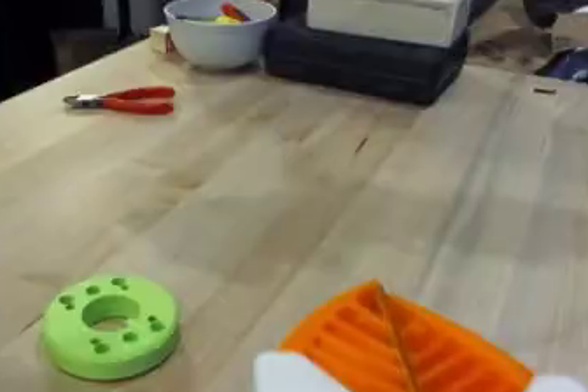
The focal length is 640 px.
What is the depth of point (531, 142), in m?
0.697
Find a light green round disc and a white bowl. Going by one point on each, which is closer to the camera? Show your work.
Light green round disc: pixel (111, 317), depth ≈ 43.9 cm
White bowl: pixel (219, 46), depth ≈ 82.9 cm
Depths: 43.9 < 82.9
Closer: light green round disc
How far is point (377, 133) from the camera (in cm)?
71.1
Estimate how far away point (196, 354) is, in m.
0.419
